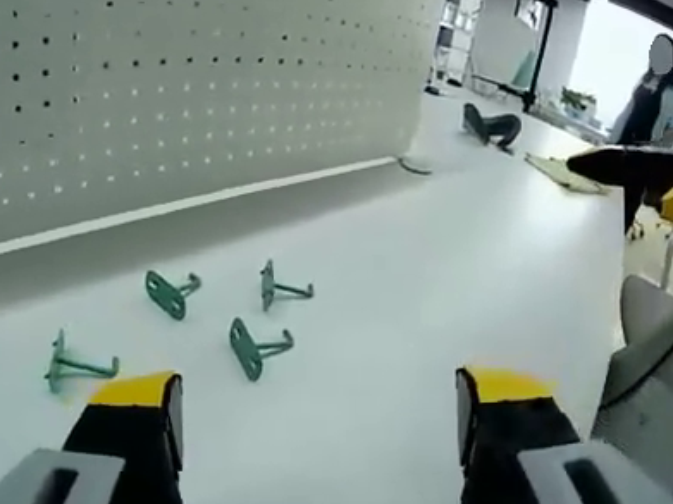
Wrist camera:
what is distance of the point at 367,449 to the camera
Report lengths in m.
=> 0.195 m
Guess how far the point at 265,281 is from the lens. Report lengths in m.
=> 0.275 m
At what distance from the camera does the point at 216,427 appear? Report lengths in m.
=> 0.186 m
The point at 395,382 and the point at 193,107: which of them is farther from the lens?
=> the point at 193,107
Who's farther from the camera here, the point at 512,348 or the point at 159,398?
=> the point at 512,348
Give the 3D distance separating the point at 216,427 and the point at 265,281. Report lengths in m.
=> 0.121 m
